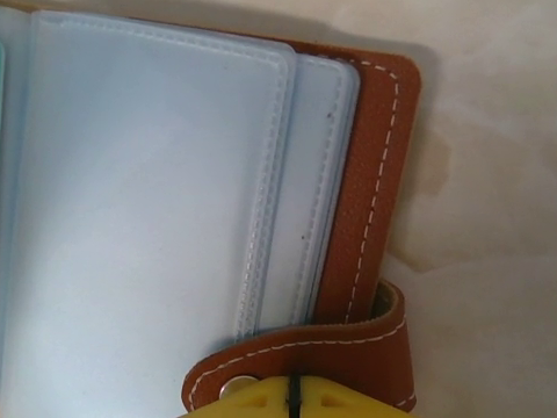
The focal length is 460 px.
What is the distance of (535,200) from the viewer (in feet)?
0.260

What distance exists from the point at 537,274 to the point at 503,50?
1.58 inches

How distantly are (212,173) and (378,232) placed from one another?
0.106ft

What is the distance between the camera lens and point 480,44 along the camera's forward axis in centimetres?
8.0

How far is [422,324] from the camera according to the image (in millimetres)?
88

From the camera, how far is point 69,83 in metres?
0.091

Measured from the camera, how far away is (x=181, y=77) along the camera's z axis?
0.277 ft

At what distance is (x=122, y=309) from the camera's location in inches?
3.72

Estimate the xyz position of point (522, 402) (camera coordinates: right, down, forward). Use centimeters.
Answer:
(4.7, 3.7, 8.3)

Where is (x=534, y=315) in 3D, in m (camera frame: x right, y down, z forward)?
(0.047, 0.020, 0.081)

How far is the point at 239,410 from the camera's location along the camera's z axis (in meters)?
0.074

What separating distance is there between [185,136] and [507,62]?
5.9cm

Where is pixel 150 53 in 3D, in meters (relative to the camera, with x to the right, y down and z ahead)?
(-0.024, -0.028, 0.086)

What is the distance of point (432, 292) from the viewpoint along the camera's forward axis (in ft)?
0.283

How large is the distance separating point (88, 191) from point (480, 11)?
0.264 feet

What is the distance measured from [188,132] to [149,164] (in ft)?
0.033

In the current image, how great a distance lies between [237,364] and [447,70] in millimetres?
66

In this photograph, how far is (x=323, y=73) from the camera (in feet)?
0.255
